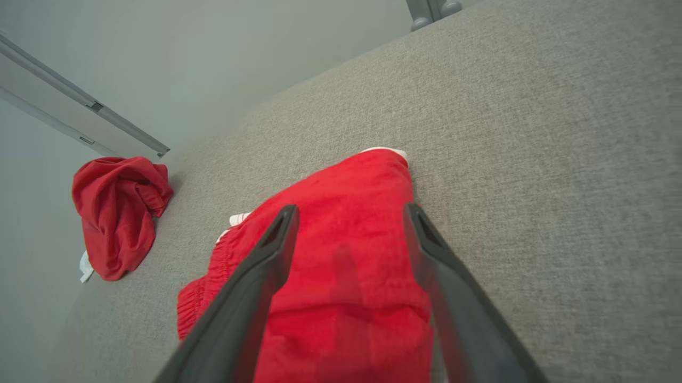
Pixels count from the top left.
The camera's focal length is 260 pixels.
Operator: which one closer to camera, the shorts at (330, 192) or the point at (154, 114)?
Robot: The shorts at (330, 192).
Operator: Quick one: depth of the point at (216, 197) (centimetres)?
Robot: Around 28.2 cm.
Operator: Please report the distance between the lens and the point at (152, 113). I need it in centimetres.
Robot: Around 75.0 cm.
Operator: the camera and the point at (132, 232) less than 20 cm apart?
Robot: Nope.
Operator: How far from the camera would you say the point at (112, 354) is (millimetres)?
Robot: Around 253 mm.
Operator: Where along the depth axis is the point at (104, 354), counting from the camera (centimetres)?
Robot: Around 26.3 cm.
